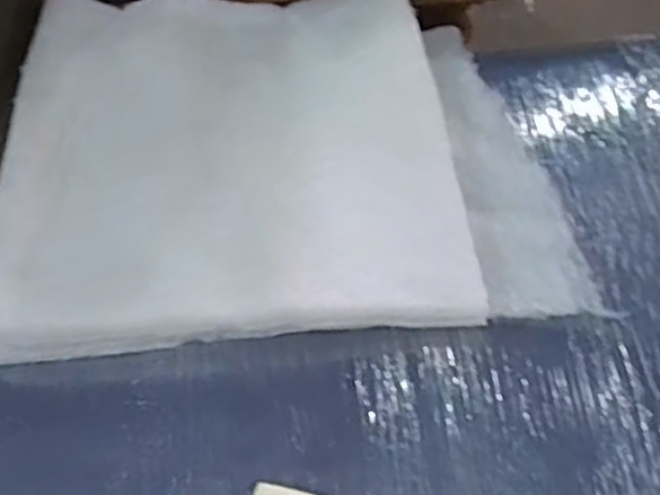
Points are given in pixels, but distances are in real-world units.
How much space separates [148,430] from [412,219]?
36.4 cm

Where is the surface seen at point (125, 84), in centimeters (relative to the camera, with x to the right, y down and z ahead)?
(-26.0, -20.9, 93.5)

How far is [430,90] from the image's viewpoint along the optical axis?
922mm

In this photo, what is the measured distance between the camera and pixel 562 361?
82.4cm

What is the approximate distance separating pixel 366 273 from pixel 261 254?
12.6cm

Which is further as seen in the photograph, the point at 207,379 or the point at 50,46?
the point at 50,46

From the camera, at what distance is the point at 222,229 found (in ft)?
2.863

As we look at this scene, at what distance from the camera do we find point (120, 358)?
86.8 centimetres

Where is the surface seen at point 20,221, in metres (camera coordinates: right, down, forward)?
(-0.355, -0.031, 0.863)

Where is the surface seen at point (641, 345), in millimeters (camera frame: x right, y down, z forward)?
(338, 105, 829)

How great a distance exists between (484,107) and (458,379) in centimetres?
38.5

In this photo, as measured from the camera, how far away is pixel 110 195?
885mm

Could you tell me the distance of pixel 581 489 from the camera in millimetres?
767

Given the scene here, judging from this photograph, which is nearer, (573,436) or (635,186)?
(573,436)

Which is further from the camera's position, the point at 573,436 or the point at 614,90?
the point at 614,90

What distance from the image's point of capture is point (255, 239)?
867mm

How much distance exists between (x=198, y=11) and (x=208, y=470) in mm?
611

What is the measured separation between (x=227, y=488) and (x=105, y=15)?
0.639 metres

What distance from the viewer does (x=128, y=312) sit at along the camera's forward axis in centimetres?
87.1

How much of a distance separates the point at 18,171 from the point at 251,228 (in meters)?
0.284

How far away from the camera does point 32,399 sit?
853 mm
